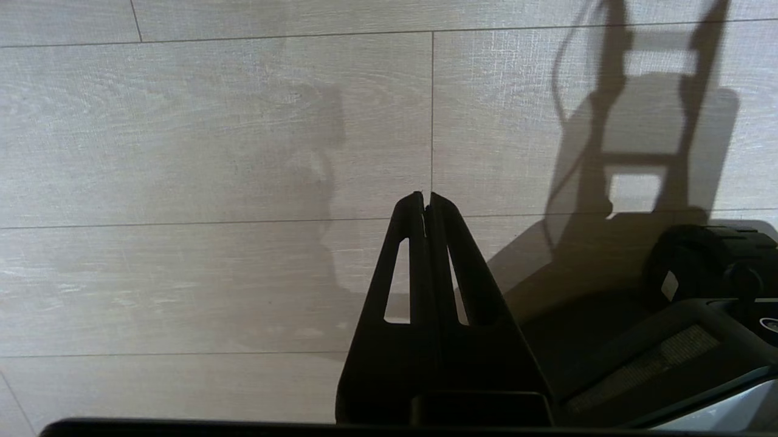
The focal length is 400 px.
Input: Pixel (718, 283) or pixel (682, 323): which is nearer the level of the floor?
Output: Pixel (718, 283).
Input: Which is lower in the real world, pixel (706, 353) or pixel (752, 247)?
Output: Pixel (752, 247).
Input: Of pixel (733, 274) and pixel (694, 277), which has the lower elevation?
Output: Pixel (694, 277).
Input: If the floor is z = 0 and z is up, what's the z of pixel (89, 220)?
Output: ~0.0 cm.
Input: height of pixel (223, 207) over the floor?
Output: ~0.0 cm.
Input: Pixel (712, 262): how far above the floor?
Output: ~9.0 cm.
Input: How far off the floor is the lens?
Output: ~42.4 cm.
